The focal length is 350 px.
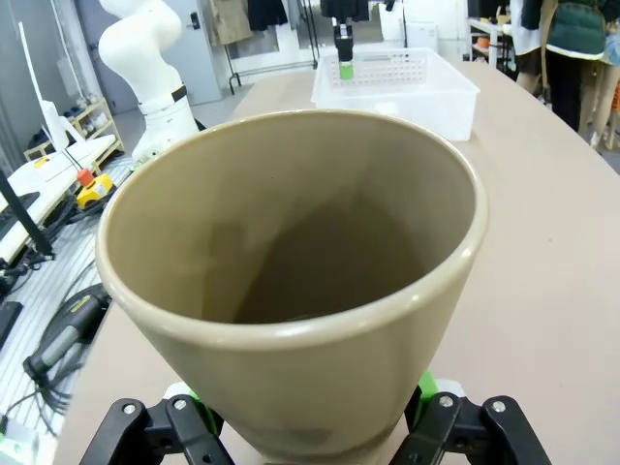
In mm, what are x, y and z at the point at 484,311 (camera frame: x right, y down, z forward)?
(126, 51, 236)

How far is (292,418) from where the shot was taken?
0.224 feet

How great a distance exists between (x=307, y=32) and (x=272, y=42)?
39.2 cm

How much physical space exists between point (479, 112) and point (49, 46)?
3.488 metres

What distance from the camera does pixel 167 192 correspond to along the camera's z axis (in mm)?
95

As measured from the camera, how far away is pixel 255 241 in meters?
0.127

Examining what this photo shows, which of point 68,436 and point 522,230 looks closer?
point 68,436

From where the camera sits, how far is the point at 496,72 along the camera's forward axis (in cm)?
66.1

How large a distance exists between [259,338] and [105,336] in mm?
294

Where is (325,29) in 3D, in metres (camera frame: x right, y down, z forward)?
(0.115, -2.240, 3.232)

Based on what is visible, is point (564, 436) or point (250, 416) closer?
point (250, 416)

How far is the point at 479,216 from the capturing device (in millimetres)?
63

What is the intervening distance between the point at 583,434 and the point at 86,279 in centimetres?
72.2

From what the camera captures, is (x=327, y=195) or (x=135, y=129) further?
(x=135, y=129)

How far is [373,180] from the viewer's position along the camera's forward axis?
11.1cm

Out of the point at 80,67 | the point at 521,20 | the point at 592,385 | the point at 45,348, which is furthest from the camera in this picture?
the point at 80,67

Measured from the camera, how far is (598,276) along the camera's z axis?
0.761ft

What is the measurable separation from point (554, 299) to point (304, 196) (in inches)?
8.94

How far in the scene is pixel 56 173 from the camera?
842mm

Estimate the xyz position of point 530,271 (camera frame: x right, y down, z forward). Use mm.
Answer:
(179, 24, 253)

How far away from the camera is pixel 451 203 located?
85mm

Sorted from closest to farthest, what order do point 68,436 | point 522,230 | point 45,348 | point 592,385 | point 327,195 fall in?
point 327,195 → point 592,385 → point 68,436 → point 522,230 → point 45,348

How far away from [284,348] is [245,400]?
0.95 inches
